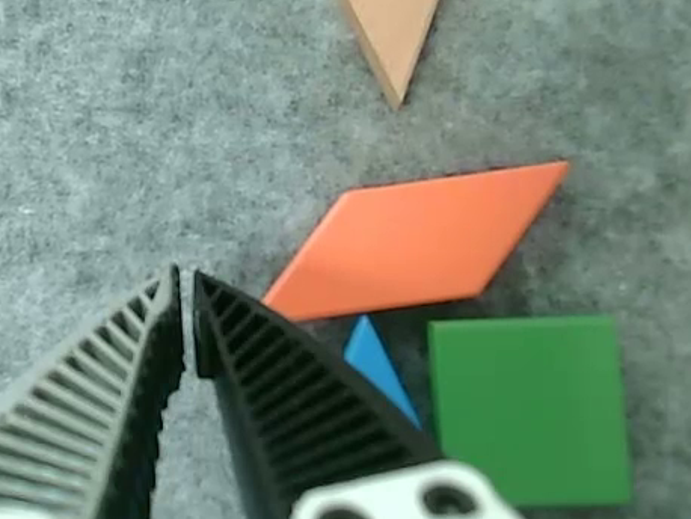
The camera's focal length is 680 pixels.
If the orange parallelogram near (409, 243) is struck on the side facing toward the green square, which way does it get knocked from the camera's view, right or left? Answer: left
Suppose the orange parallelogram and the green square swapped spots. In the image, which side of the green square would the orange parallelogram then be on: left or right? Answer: right
